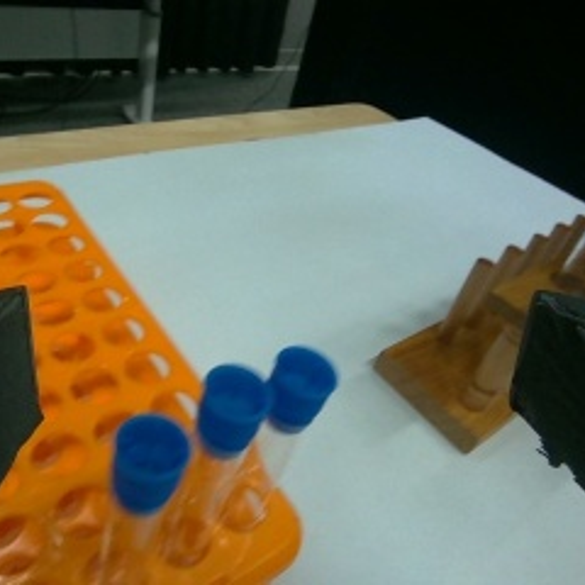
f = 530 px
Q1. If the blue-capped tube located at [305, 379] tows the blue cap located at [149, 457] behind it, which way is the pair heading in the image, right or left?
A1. Right.

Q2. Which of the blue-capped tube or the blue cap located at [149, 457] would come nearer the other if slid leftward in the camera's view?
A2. The blue-capped tube.

